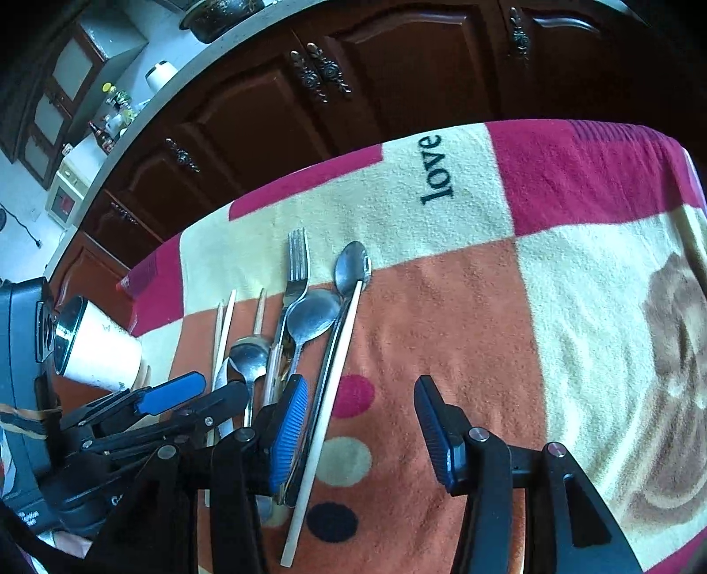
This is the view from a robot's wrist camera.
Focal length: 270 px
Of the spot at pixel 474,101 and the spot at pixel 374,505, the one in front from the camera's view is the spot at pixel 374,505.
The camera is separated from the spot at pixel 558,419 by 108 mm.
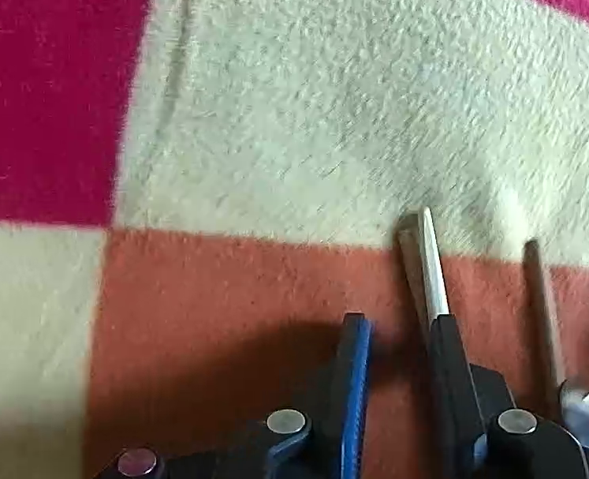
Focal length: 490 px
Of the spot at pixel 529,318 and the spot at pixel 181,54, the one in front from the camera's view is the spot at pixel 181,54.
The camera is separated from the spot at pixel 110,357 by 120 mm.
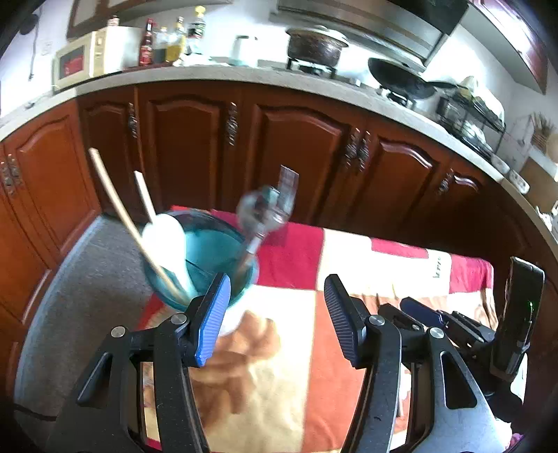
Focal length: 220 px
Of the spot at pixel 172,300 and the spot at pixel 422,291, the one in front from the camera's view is the spot at pixel 172,300.
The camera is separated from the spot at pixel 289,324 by 297 mm.
